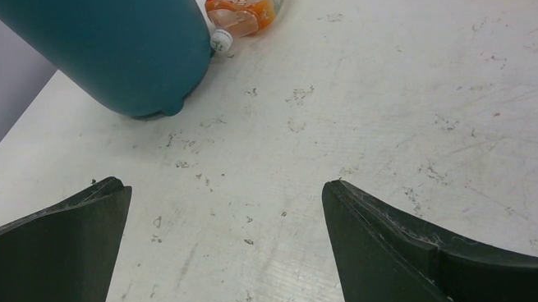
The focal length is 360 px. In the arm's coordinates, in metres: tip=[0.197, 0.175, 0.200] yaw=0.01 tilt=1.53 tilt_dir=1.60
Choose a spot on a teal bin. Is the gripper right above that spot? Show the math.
Teal bin: at (94, 2)
Where the gripper would land: (328, 297)
Error right in the image ≈ -0.157 m
Error up in the image ≈ 0.266 m
Image right, in the arm's axes = (cos(yaw), sin(yaw)) = (cos(0.01), sin(0.01)) = (1.000, 0.010)
Image up, in the arm's axes = (-sin(yaw), cos(yaw)) = (-0.010, 1.000)
Move = error right × image right + error up × image up = -0.157 × (1.000, 0.010) + 0.266 × (-0.010, 1.000) = (-0.160, 0.264) m
Target = tip + move = (0.197, 0.175) + (-0.160, 0.264) = (0.037, 0.439) m
Distance to move = √((-0.160)² + 0.264²) = 0.309 m
Lined up (within 0.02 m)? 0.309 ≥ 0.02, so no
